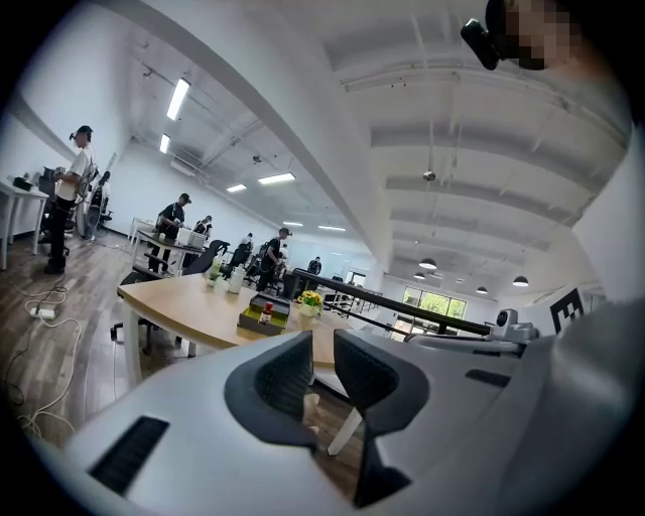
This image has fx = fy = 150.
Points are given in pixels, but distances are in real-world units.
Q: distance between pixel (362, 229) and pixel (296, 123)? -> 2.28m.
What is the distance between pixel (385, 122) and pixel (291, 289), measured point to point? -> 2.99m.
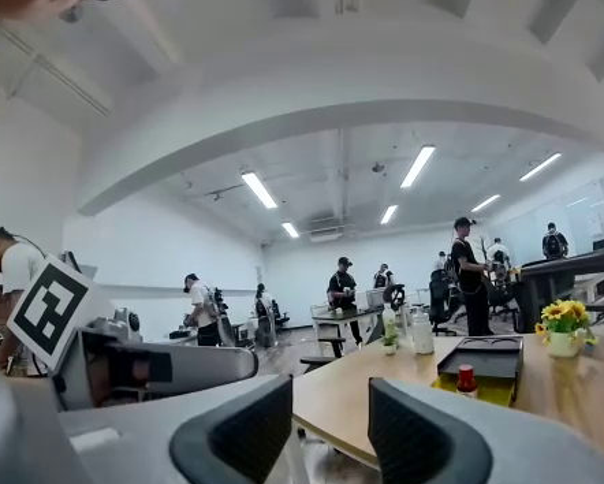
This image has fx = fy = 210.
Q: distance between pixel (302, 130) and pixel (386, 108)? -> 0.57m.
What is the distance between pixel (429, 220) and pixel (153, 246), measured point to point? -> 6.49m.
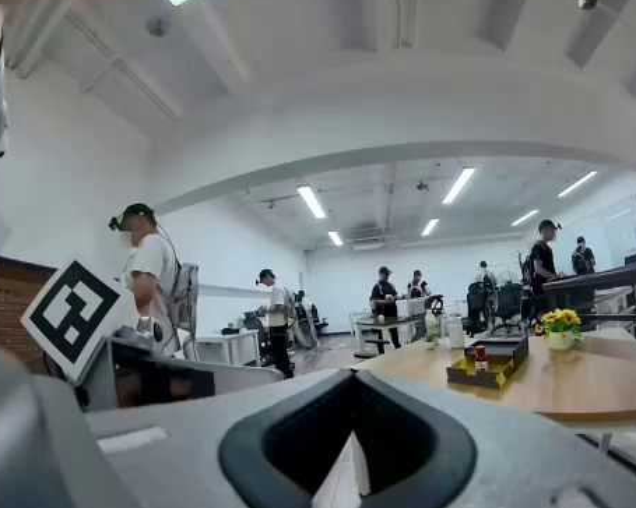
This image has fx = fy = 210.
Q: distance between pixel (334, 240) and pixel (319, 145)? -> 4.30m.
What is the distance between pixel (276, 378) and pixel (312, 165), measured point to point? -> 1.71m.
